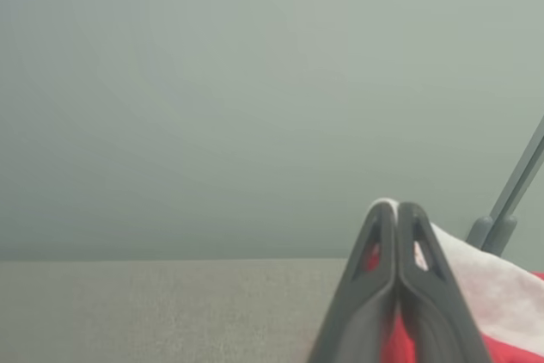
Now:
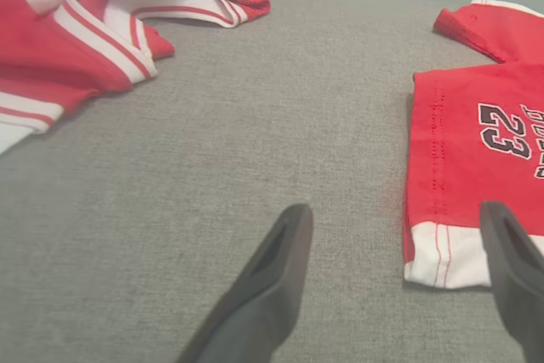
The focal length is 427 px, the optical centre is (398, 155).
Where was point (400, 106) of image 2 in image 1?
out of view
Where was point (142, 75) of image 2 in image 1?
out of view
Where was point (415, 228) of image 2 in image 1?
out of view
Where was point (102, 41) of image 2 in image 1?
out of view
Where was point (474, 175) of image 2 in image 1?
out of view
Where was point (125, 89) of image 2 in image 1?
out of view
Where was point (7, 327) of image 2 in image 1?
out of view
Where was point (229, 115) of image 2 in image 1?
out of view
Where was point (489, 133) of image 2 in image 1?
out of view
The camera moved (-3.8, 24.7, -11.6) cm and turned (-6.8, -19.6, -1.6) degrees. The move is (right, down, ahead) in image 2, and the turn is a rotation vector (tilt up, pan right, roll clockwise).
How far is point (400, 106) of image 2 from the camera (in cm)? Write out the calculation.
Match in image 1: out of view, so can't triangulate
Estimated depth ~ 26.9 cm
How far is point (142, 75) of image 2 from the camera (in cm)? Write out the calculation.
Match in image 1: out of view, so can't triangulate
Estimated depth ~ 23.7 cm
